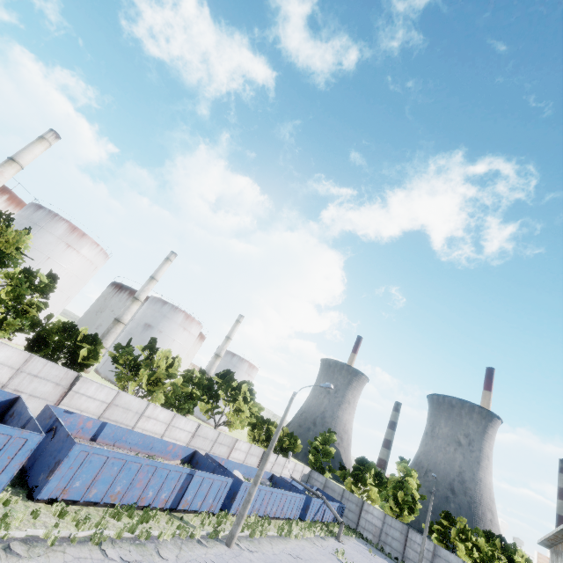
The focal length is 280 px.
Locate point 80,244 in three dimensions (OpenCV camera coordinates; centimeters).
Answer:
(-3001, -545, 4203)

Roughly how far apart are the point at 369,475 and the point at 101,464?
44.8m

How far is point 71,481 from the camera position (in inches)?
463

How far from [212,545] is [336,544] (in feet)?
63.2

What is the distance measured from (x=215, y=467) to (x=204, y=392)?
16254mm

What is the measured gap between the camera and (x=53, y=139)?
3825cm

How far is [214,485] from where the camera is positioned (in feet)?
59.8

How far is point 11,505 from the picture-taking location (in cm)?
1025

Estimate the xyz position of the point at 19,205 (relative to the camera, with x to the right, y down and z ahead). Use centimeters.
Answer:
(-6165, -1793, 6631)

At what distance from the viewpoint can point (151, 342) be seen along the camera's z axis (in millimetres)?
26094

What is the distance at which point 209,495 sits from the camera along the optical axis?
1803cm

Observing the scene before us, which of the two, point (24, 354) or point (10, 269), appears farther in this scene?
point (10, 269)

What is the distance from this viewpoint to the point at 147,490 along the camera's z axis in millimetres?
14562

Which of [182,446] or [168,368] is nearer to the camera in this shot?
[182,446]

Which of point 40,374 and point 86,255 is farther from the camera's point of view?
point 86,255

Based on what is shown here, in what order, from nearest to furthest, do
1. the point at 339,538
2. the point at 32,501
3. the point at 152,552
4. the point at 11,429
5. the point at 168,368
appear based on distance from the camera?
1. the point at 11,429
2. the point at 32,501
3. the point at 152,552
4. the point at 168,368
5. the point at 339,538

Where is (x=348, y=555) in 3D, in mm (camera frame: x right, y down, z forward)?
(6186, 25188, 25875)

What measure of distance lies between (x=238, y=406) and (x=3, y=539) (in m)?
29.2

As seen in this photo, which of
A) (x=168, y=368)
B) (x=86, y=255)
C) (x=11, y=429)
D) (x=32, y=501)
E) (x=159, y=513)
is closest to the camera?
(x=11, y=429)

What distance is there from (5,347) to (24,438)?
23.7 feet

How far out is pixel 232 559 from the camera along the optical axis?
575 inches

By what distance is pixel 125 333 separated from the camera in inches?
2174

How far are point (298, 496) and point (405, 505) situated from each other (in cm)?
1938
